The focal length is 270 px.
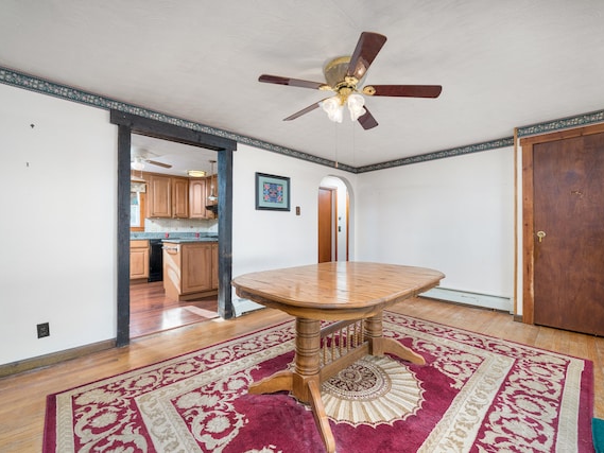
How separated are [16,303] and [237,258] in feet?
6.23

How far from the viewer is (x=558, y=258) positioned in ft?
9.43

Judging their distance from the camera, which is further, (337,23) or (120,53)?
(120,53)

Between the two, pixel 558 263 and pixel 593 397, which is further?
pixel 558 263

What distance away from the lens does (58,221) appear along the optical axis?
7.19 ft

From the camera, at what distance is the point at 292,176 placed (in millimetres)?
4040

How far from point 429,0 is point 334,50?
56 centimetres

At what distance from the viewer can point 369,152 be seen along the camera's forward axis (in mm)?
4075

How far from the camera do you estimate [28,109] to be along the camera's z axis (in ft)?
6.81

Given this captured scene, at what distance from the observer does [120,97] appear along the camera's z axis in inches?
94.2

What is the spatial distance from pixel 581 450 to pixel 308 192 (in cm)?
362

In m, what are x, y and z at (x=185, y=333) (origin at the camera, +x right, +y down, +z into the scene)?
(-1.19, 1.10, 2.79)

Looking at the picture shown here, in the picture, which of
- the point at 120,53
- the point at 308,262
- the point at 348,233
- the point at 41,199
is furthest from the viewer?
the point at 348,233

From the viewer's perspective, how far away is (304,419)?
1.50 m

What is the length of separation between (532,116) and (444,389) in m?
2.82

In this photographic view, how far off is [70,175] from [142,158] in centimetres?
231

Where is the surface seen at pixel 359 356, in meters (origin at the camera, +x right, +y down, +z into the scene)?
(0.43, 0.98, 2.03)

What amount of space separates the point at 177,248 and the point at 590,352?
4.75m

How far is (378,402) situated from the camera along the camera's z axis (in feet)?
5.41

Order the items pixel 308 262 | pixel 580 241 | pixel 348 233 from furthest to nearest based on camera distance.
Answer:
pixel 348 233, pixel 308 262, pixel 580 241

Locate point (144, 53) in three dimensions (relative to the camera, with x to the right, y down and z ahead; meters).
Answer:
(-1.03, -1.14, 1.79)

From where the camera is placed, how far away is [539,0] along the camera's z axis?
1338 millimetres

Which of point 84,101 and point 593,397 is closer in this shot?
point 593,397
